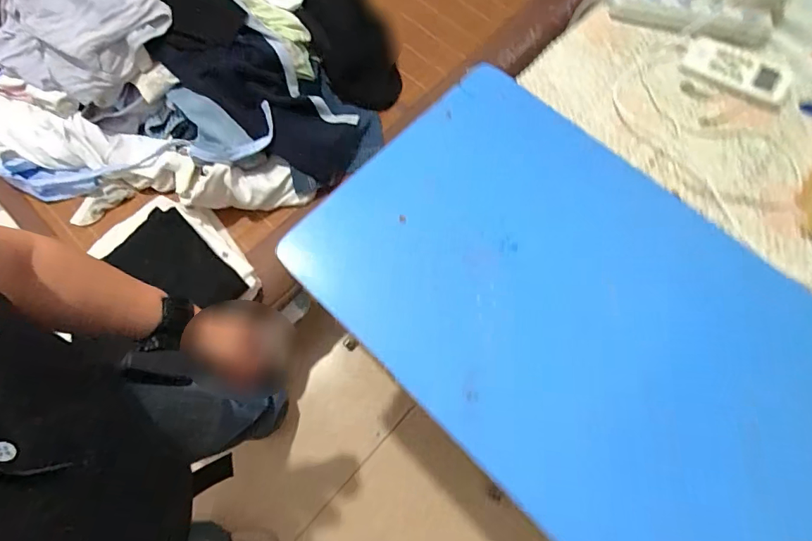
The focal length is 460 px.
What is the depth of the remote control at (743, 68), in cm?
63.3
